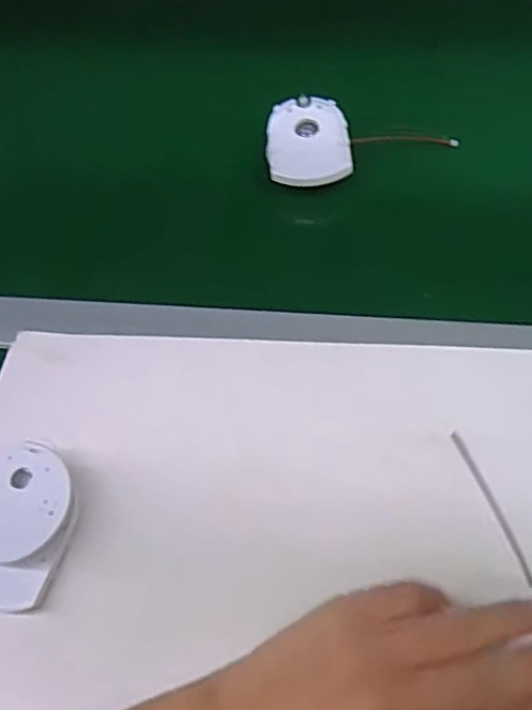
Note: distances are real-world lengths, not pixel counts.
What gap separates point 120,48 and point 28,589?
808mm

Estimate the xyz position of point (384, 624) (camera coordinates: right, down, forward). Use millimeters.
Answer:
(52, 116, 305)

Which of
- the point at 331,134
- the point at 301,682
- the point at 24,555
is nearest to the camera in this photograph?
the point at 301,682

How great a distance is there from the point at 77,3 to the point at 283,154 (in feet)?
1.911

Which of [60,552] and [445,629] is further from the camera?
[60,552]

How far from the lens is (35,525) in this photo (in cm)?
37.5

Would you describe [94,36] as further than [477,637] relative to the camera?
Yes

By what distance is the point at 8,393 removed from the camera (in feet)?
1.470

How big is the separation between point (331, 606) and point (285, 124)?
35.2cm

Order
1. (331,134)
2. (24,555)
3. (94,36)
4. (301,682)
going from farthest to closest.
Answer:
(94,36), (331,134), (24,555), (301,682)

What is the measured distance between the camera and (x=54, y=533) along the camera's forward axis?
1.231 ft

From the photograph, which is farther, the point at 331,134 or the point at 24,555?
the point at 331,134

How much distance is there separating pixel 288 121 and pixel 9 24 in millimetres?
574

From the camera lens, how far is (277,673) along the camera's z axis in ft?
0.995

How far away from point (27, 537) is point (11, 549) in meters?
0.011

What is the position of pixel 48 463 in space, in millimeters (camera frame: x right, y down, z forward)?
(-120, 59, 389)

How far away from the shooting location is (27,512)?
0.379 metres

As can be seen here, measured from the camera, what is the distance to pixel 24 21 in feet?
2.898

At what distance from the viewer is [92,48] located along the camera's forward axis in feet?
3.076

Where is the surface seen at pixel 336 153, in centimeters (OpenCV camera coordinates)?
(5.3, -15.1, 49.3)

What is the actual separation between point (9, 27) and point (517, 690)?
937mm

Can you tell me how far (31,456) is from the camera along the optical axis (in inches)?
15.33

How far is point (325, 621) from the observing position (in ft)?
1.017
